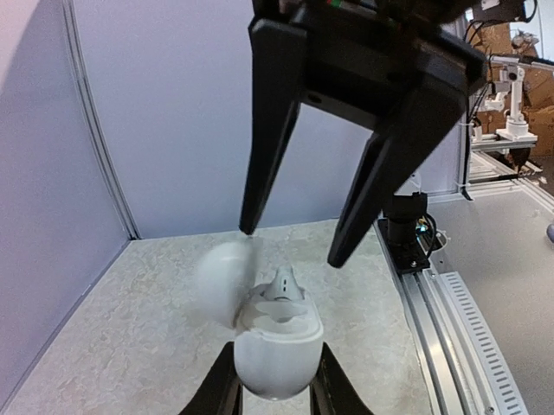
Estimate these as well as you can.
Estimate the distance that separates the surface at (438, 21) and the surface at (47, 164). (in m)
Roughly 0.795 m
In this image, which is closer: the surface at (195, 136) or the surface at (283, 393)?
The surface at (283, 393)
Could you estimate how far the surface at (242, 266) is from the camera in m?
Roughly 0.081 m
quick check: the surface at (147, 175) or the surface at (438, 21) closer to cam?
The surface at (438, 21)
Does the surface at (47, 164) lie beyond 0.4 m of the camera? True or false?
True
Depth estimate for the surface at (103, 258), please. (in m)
Roughly 0.748 m
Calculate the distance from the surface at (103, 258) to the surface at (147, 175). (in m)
Roughly 0.278 m
